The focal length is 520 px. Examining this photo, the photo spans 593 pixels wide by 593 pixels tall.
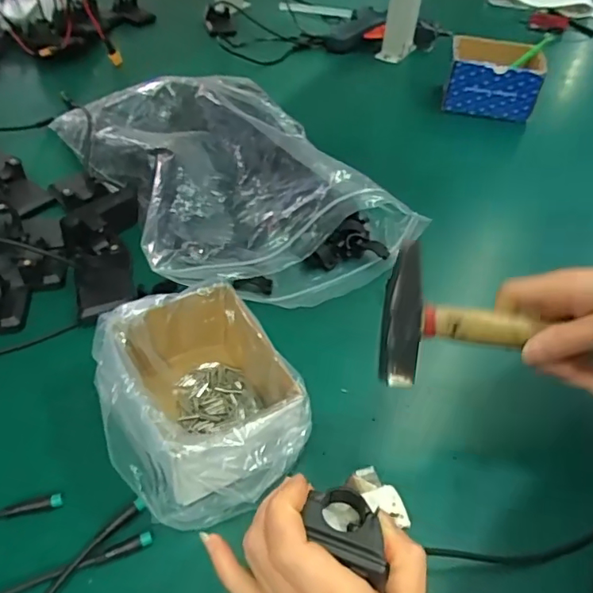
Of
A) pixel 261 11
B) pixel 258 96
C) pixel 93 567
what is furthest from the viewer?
pixel 261 11

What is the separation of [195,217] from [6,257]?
0.600ft

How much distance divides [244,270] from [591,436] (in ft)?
1.107

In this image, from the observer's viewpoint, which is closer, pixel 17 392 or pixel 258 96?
pixel 17 392

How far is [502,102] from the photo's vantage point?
754 mm

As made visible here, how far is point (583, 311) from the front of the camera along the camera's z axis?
33.0 cm

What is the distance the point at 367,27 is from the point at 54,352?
0.796 m

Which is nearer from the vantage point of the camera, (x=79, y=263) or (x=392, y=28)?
(x=79, y=263)

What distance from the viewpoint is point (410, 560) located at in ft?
0.792

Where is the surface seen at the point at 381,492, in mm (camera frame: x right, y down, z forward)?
(46, 106, 282)

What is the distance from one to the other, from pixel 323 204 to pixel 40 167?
1.151 ft

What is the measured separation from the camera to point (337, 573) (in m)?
0.220

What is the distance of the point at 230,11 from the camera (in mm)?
975

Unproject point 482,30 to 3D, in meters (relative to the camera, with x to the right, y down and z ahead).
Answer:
(0.400, -0.573, 1.143)

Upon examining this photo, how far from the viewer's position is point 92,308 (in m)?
0.444

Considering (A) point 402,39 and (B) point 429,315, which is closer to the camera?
(B) point 429,315

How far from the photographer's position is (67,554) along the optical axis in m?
0.315

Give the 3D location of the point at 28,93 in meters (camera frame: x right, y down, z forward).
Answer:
(-0.393, -0.298, 0.773)

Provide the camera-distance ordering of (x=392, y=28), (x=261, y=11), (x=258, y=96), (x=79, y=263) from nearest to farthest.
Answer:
1. (x=79, y=263)
2. (x=258, y=96)
3. (x=392, y=28)
4. (x=261, y=11)

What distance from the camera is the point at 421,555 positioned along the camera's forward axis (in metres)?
0.243

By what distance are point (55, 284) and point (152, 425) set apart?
23.0cm

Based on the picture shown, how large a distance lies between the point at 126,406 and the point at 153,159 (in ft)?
0.959

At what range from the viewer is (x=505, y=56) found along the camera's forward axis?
79.6 cm
